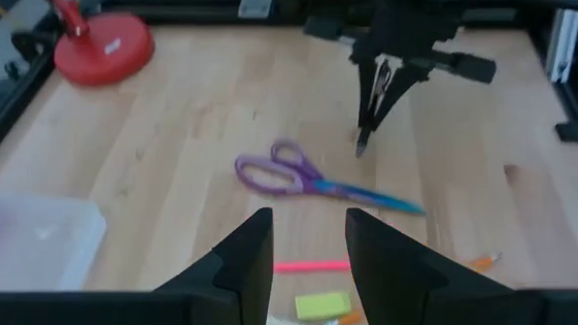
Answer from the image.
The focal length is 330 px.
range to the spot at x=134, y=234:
35 centimeters
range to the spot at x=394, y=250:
8 centimeters
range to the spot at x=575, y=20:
43 centimeters
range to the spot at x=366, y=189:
37 centimeters
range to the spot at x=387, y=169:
38 centimeters
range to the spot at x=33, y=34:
51 centimeters
